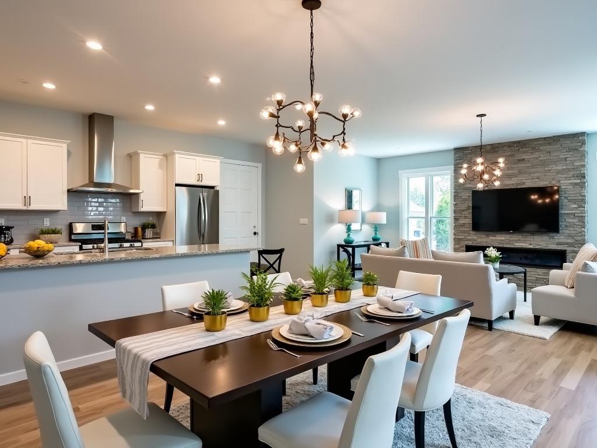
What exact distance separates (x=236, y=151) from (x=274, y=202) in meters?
1.24

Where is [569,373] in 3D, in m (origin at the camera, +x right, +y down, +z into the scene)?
(2.21, 1.22, 3.12)

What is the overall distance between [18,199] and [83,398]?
296 centimetres

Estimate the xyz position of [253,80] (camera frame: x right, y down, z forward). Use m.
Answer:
(-0.45, -1.46, 3.88)

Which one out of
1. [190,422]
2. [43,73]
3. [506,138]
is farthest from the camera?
[506,138]

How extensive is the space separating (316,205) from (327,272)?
4933mm

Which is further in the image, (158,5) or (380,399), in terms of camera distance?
(158,5)

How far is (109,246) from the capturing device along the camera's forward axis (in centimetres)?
496

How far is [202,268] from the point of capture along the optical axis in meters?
3.82

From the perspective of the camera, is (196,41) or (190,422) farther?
(196,41)

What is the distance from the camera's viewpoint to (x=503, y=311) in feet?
14.7

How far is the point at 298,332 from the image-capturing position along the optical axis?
167 centimetres

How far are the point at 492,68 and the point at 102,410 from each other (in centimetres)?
428

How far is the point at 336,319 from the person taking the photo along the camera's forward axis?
2000 millimetres

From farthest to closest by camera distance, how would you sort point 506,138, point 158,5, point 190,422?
point 506,138
point 158,5
point 190,422

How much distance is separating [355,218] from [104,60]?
498cm

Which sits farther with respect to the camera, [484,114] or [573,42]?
[484,114]

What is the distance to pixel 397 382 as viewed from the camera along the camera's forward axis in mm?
1415

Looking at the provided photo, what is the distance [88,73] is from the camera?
3.68 meters

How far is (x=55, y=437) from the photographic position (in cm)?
125

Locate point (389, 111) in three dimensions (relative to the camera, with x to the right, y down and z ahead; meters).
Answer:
(1.21, -1.48, 5.05)

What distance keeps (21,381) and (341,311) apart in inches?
101

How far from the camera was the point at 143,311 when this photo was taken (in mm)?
3445
